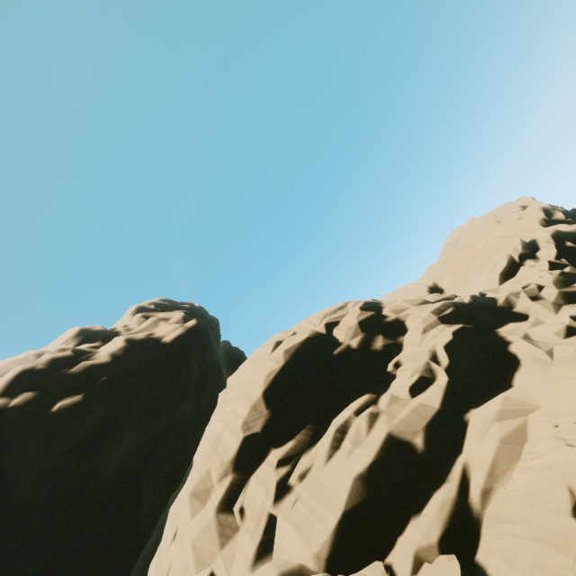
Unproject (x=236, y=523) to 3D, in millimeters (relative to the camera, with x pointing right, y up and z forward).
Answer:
(-1859, -8453, 10344)

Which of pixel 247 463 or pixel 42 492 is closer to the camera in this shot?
pixel 247 463

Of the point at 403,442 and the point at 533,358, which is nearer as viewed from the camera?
the point at 403,442

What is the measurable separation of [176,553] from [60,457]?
14635mm

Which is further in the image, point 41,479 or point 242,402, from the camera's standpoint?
point 41,479

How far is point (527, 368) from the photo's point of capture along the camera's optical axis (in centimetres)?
1223

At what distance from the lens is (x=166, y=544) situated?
1130cm

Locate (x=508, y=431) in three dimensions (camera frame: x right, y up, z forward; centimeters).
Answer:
(743, -485, 973)

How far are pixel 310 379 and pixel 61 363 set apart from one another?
80.2 feet

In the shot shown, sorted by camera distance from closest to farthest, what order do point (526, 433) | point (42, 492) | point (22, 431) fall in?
point (526, 433), point (42, 492), point (22, 431)

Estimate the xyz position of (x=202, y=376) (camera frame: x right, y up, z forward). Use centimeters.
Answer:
(-899, -937, 3045)

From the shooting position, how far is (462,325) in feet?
49.0

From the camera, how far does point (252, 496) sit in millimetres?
10211

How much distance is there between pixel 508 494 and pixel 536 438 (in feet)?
7.90

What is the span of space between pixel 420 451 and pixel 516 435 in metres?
3.16

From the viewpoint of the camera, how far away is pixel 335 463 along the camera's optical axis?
386 inches

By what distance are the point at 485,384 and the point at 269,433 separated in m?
9.46

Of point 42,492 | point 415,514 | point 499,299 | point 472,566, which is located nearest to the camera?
point 472,566

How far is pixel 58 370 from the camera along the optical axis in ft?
81.4

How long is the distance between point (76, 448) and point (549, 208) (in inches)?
1815

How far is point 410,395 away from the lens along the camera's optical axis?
1207 cm

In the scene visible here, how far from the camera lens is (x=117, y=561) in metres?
17.3

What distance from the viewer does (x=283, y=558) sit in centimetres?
834
